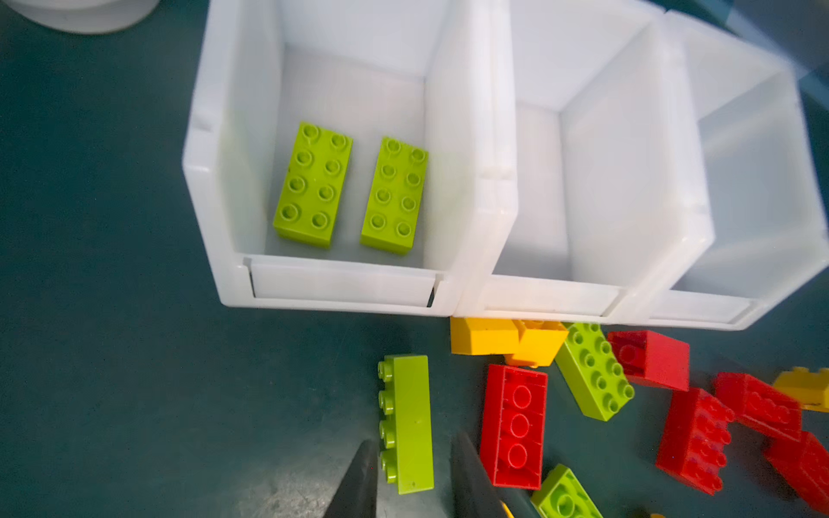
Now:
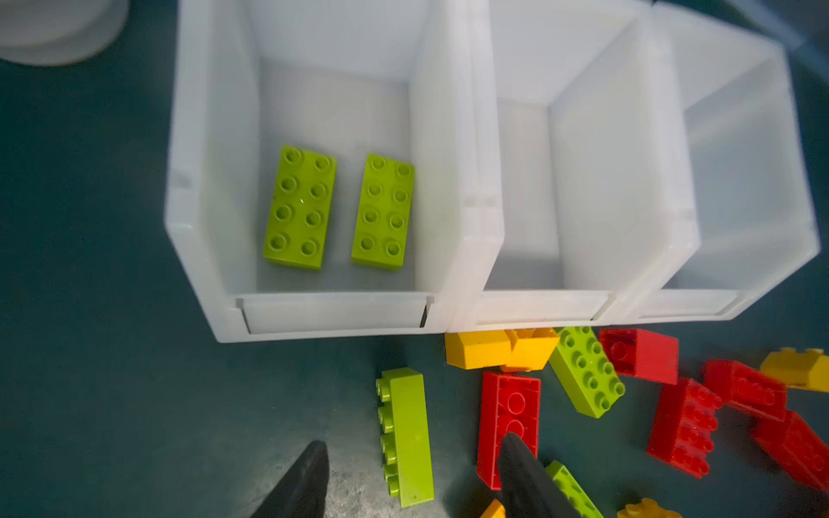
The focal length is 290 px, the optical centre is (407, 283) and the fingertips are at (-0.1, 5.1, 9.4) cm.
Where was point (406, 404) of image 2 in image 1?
[409, 385]
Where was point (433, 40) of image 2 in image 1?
[454, 29]
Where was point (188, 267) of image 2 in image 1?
[200, 214]
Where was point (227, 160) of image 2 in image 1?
[247, 119]
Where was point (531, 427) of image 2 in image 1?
[536, 424]
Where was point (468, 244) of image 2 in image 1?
[481, 217]
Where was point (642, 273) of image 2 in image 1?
[653, 268]
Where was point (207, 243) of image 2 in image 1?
[222, 193]
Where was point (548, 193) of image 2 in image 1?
[558, 193]
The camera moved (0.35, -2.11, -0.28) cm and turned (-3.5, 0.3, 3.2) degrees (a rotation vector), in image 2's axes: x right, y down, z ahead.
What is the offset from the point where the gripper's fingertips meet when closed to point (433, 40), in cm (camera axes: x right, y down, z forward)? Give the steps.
Same point in image 1: (454, 29)
Lens distortion: small
With the camera's turn undone = (454, 29) rotated by (3.5, -0.3, -3.2) degrees = (440, -6)
Parallax in y = -6 − 40 = -46 px
Pixels from centre = -6 − 283 = -289 px
Depth = (focal length × move down − pixels from centre × move ahead) / parallax = (290 × (-2.11) − (-289) × (-0.28)) / (-46) = (-611.9 − 80.92) / (-46) = -692.82 / (-46) = 15.1 cm
Right of the camera ≈ 1.3 cm
Down from the camera ≈ -11.9 cm
From the fingertips = (right, down, depth) − fingertips = (1.3, -11.9, 15.1) − (-0.1, 5.1, 9.4) = (1.4, -17.0, 5.7) cm
Would closing now pinch that exact spot? no
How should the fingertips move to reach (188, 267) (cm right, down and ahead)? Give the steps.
Same point in image 1: (200, 214)
Lens distortion: small
With the camera's turn undone = (200, 214) rotated by (3.5, -0.3, -3.2) degrees = (190, 207)
Parallax in y = 207 − 267 = -60 px
Pixels from centre = 207 − 283 = -76 px
Depth = (focal length × move down − pixels from centre × move ahead) / parallax = (290 × (-2.11) − (-76) × (-0.28)) / (-60) = (-611.9 − 21.28) / (-60) = -633.18 / (-60) = 10.6 cm
Right of the camera = (x − centre x) × depth / focal length = (188 − 407) × 10.6 / 290 = -8.0 cm
Down from the camera = (y − centre y) × depth / focal length = (267 − 283) × 10.6 / 290 = -0.6 cm
From the fingertips = (right, down, depth) − fingertips = (-8.0, -0.6, 10.6) − (-0.1, 5.1, 9.4) = (-7.9, -5.7, 1.2) cm
Would closing now pinch that exact spot? no
